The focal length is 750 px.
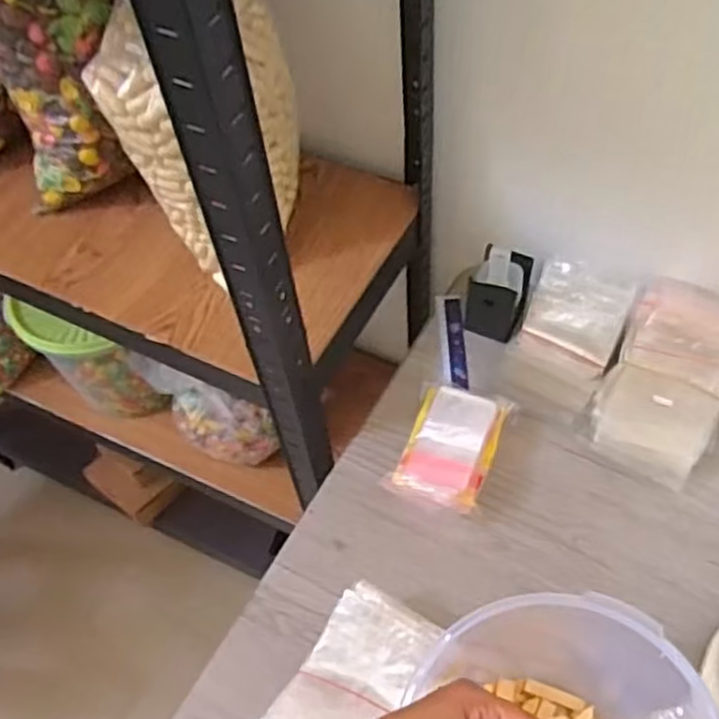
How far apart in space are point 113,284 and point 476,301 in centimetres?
38.9

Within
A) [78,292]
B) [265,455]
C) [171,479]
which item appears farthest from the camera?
[171,479]

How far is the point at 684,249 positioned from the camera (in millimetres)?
793

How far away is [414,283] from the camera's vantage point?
3.227ft

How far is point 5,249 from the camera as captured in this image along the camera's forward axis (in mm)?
882

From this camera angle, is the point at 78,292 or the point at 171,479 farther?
the point at 171,479

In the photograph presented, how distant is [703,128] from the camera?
2.291ft

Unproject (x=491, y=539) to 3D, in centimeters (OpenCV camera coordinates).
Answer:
(13.4, 18.4, 72.4)

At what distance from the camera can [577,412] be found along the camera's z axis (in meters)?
0.767

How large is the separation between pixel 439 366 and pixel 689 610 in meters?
0.365

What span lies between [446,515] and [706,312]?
334 mm

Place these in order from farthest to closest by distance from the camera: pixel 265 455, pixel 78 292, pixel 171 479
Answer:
pixel 171 479 → pixel 265 455 → pixel 78 292

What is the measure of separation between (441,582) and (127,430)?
2.183 ft

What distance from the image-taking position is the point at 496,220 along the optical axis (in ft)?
2.888

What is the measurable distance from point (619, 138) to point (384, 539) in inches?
17.72

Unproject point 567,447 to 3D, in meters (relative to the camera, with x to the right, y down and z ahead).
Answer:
(0.221, 0.098, 0.771)

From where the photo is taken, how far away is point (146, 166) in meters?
0.738

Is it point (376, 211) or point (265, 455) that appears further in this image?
point (265, 455)

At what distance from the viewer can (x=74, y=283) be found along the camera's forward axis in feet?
2.754

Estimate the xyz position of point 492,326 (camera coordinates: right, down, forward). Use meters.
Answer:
(0.150, -0.028, 0.838)

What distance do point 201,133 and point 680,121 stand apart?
44.5cm

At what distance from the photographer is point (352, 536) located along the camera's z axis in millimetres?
726
